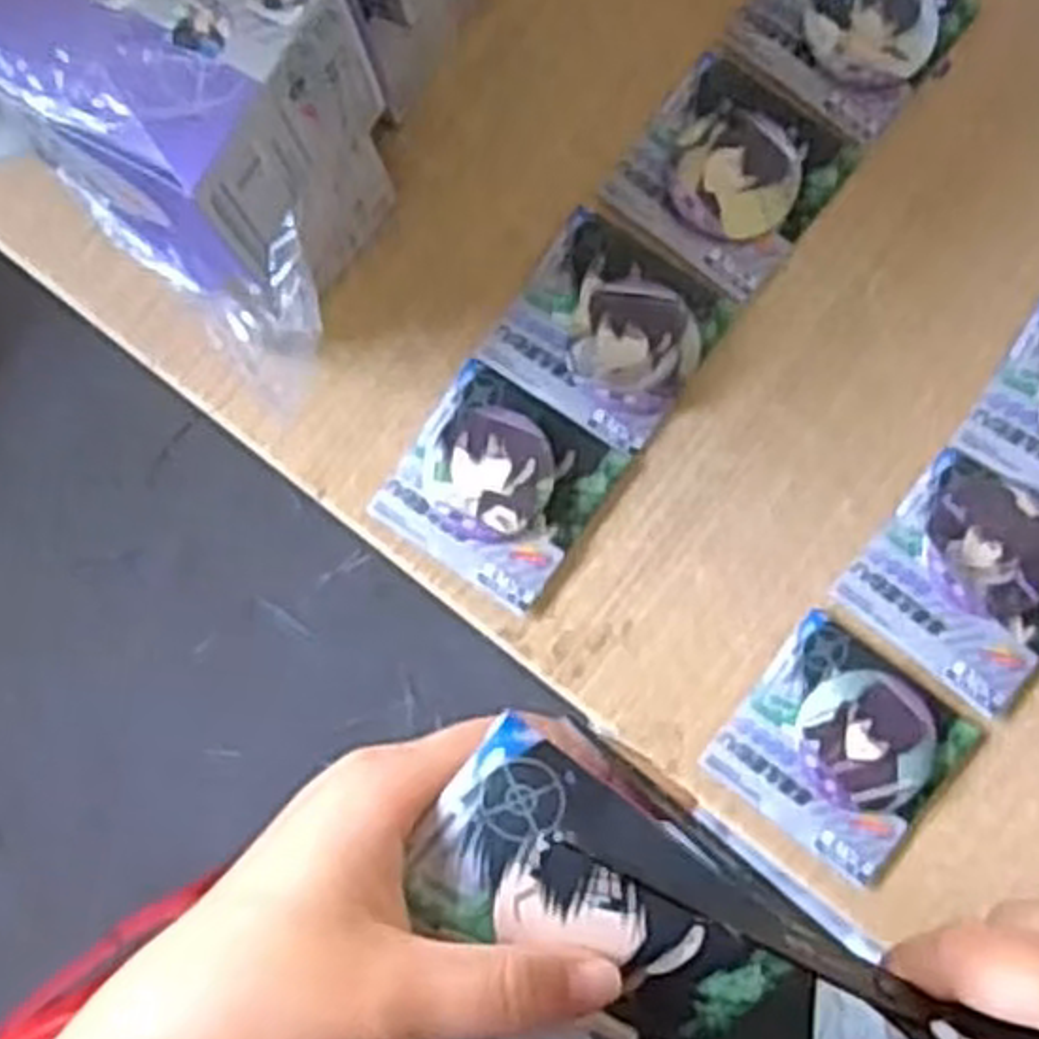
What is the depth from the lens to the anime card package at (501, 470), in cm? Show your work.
Opposite edges: (551, 405), (441, 569)
True size across the line of sight ≈ 8.5 cm
Size in pixels = √((551 − 441)² + (569 − 405)²) = 197 px
Focal length ≈ 1350 px
Depth = focal length × true size / size in pixels = 1350 × 8.5 / 197 = 58.2 cm
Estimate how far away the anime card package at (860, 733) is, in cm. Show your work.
Opposite edges: (752, 687), (926, 814)
True size across the line of sight ≈ 8.9 cm
Size in pixels = √((926 − 752)² + (814 − 687)²) = 215 px
Depth = focal length × true size / size in pixels = 1350 × 8.9 / 215 = 55.9 cm
